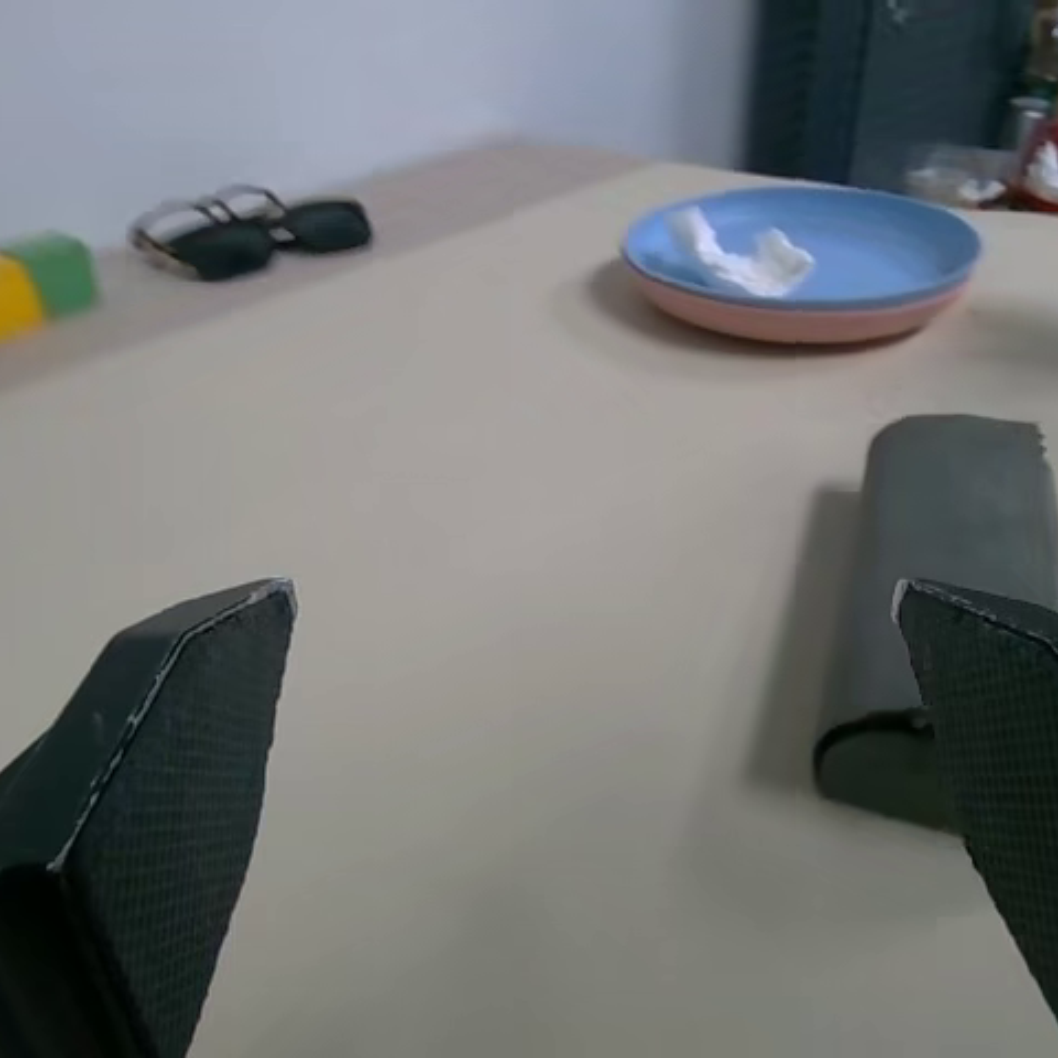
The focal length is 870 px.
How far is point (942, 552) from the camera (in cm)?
24.2
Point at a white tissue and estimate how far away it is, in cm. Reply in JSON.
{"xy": [781, 265], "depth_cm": 47.4}
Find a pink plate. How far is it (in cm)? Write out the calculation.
Location: (746, 320)
Edges: (654, 304), (936, 317)
Span in the image = √((936 − 654)² + (317 − 304)²) = 282 px
Physical span ≈ 14.0 cm
Depth = focal length × physical span ÷ span in the image = 870 × 14.0 ÷ 282 = 43.2 cm
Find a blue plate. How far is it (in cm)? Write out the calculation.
Location: (889, 252)
Edges: (624, 249), (979, 249)
Span in the image = 979 − 624 = 355 px
Physical span ≈ 19.1 cm
Depth = focal length × physical span ÷ span in the image = 870 × 19.1 ÷ 355 = 46.8 cm
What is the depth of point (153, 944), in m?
0.065
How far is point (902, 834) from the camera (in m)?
0.205
